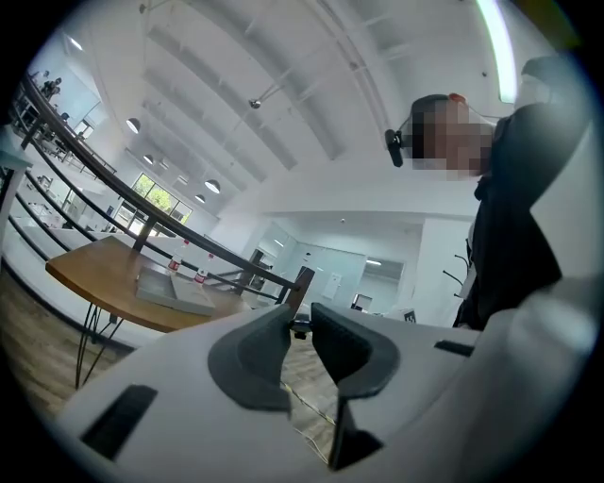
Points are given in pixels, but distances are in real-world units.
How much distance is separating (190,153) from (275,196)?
4.51 metres

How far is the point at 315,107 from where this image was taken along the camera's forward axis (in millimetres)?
2047

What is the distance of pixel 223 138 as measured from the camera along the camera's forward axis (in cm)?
355.6

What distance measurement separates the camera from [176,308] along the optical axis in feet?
1.36

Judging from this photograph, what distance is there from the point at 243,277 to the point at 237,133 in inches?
150.68

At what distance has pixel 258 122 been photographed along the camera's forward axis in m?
2.86

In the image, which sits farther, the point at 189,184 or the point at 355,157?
the point at 189,184

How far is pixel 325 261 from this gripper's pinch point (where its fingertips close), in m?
4.11

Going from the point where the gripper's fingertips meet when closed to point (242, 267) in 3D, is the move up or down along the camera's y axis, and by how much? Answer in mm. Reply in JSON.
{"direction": "down", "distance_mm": 211}

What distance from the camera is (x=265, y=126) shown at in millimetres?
2926

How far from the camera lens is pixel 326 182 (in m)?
2.58

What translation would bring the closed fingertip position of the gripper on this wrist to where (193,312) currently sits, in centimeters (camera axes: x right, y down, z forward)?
(-45.5, 26.3, 36.3)

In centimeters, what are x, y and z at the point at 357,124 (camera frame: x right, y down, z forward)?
(101.3, -202.1, 204.9)

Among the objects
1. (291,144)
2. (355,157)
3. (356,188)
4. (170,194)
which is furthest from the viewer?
(170,194)

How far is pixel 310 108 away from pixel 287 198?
1918mm

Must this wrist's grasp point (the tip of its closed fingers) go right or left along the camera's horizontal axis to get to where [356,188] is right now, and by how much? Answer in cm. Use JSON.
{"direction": "right", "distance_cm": 84.7}

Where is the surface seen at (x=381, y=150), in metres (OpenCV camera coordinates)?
(1.498, -1.614, 2.172)

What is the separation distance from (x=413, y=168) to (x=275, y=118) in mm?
2940

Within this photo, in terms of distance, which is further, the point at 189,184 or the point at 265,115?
the point at 189,184

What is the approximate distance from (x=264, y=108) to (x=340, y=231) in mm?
3762

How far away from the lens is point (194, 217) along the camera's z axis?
5461 mm

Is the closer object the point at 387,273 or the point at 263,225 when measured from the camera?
the point at 387,273

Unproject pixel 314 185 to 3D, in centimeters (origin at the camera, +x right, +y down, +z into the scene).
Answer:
(28.6, -105.9, 276.0)

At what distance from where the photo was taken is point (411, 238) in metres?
2.95

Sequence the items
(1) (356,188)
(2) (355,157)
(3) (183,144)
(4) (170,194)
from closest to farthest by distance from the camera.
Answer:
(1) (356,188) < (2) (355,157) < (3) (183,144) < (4) (170,194)

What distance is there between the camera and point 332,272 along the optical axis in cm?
380.9

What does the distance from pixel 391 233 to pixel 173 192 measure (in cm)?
814.2
